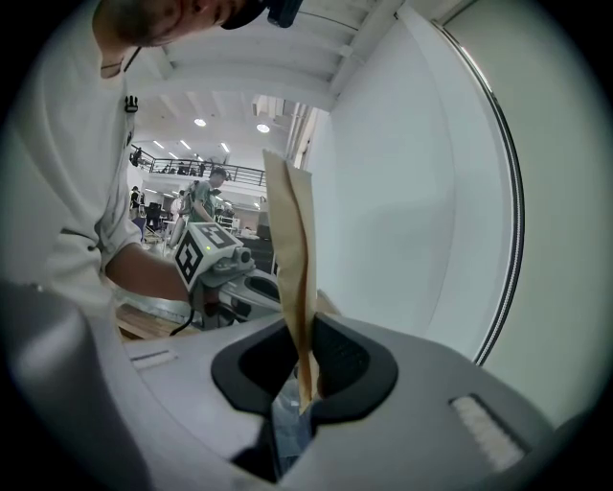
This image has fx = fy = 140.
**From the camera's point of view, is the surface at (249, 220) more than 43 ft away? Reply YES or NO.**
NO

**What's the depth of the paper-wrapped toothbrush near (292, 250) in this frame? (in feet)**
0.3

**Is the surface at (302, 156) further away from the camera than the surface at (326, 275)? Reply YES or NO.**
YES

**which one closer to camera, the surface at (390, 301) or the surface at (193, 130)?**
surface at (390, 301)

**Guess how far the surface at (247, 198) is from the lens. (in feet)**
23.1

